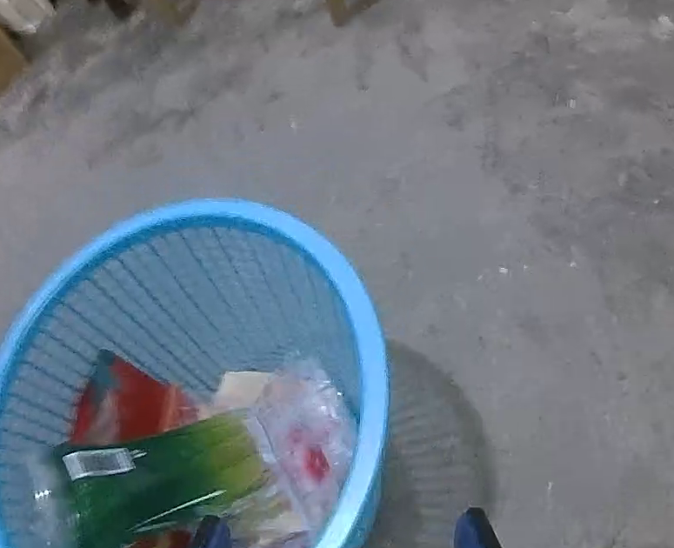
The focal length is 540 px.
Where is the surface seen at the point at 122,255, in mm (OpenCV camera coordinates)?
(-133, -16, 316)

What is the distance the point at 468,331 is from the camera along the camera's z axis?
446 mm

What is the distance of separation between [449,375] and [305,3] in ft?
2.28

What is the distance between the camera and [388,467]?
39.9 centimetres

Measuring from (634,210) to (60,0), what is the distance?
1.56m

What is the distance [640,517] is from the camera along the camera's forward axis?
32.8cm

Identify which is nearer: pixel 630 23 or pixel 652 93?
pixel 652 93

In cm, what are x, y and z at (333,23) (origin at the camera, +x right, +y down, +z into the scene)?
(-0.5, -39.3, 76.8)

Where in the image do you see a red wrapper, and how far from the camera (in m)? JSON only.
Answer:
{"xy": [128, 397], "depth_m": 0.347}

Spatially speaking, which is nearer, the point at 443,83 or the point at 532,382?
the point at 532,382

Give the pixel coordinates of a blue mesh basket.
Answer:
(67, 336)

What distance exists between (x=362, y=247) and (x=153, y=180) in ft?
1.04

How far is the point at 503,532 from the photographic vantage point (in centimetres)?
35.1

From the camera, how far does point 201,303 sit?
0.35 metres

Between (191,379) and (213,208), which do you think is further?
(191,379)

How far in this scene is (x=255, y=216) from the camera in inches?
11.23

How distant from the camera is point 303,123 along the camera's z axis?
64.6 cm

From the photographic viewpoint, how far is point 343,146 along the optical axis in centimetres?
60.4

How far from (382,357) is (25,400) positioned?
0.24m

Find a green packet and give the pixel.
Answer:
[154,479]
